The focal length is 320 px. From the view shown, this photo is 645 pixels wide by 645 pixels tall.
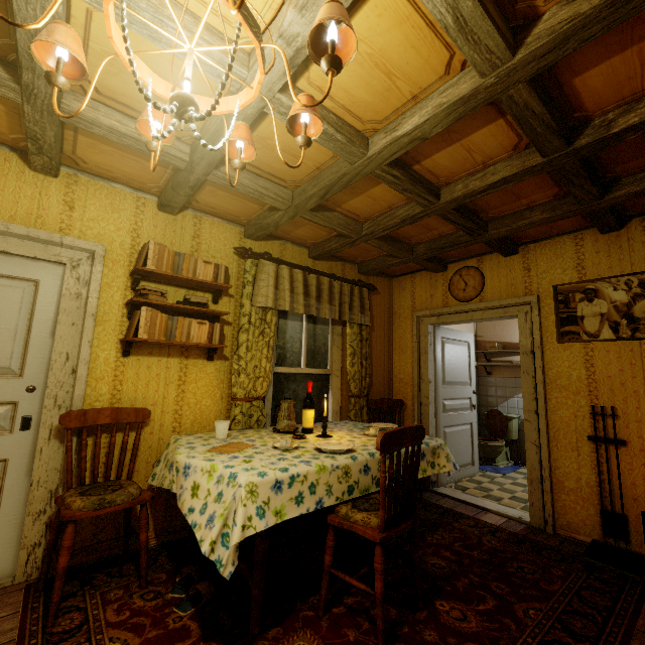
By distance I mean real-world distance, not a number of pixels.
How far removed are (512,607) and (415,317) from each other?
308cm

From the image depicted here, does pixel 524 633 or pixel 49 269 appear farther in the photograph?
pixel 49 269

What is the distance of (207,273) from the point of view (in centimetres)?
286

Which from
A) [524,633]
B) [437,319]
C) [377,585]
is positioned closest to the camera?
[377,585]

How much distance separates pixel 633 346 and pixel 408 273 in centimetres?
258

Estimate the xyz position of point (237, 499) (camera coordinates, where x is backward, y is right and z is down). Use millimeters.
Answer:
(-1627, -430, 892)

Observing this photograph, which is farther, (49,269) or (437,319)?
(437,319)

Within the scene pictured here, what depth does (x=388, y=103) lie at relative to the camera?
71.1 inches

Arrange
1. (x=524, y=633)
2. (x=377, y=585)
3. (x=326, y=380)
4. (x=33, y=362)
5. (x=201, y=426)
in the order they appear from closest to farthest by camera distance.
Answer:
(x=377, y=585), (x=524, y=633), (x=33, y=362), (x=201, y=426), (x=326, y=380)

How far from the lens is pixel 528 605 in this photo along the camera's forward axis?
205cm

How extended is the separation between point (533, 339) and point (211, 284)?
10.8 feet

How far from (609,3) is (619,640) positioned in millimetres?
3065

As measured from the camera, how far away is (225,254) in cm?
324

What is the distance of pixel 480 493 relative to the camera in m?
4.05

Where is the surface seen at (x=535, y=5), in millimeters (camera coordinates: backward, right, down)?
(-1309, 865, -1286)

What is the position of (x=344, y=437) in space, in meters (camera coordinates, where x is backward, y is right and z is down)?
(-2.79, 0.19, 1.00)

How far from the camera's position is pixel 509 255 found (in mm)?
3660

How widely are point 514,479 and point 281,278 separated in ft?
14.5

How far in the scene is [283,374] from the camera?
142 inches

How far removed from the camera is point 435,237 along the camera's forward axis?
11.5 ft

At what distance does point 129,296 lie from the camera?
266 cm

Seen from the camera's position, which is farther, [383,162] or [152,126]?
[383,162]

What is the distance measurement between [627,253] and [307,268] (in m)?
3.01
